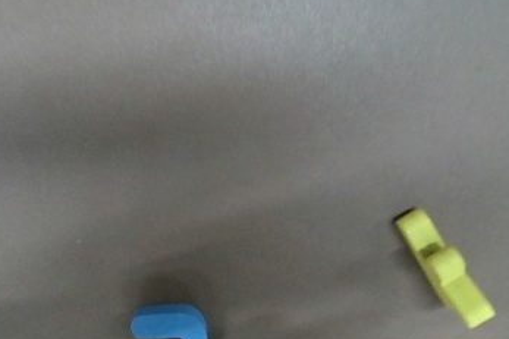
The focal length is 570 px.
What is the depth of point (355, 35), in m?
0.169
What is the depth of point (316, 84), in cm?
17.2
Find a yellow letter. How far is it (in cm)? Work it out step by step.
Position in the image: (445, 269)
Endpoints: (409, 210), (479, 325)
Size in the image = sqrt((479 - 409)**2 + (325 - 210)**2) = 135 px
Physical size ~ 3.8 cm
Depth = focal length * physical size / size in the image = 570 * 3.8 / 135 = 16.0 cm
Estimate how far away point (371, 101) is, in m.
0.172
